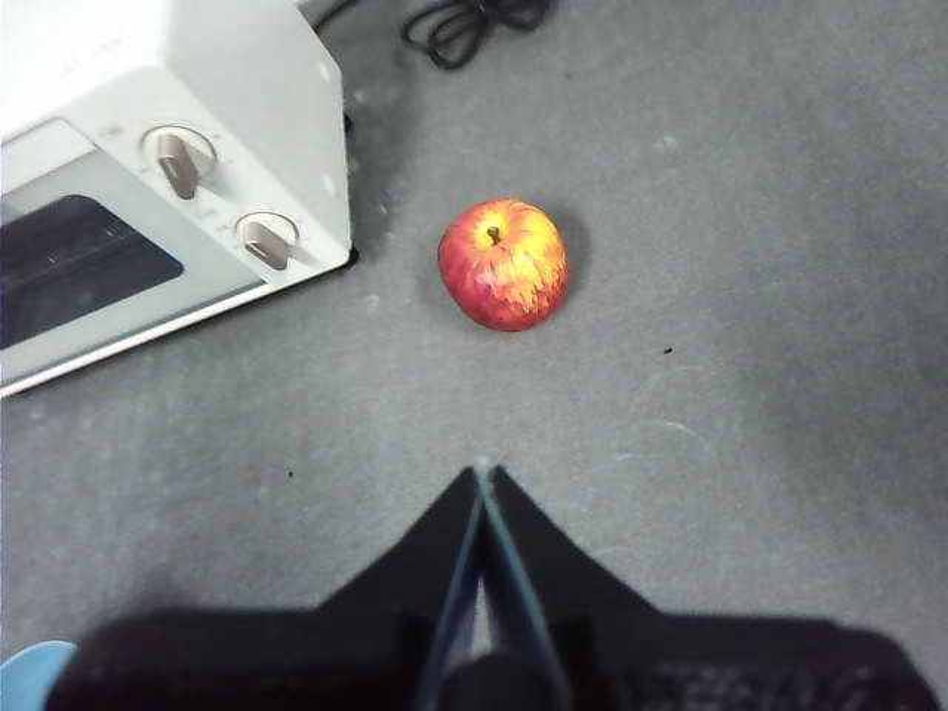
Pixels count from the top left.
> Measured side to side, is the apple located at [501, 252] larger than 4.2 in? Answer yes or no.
no
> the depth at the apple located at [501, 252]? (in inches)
14.5 in
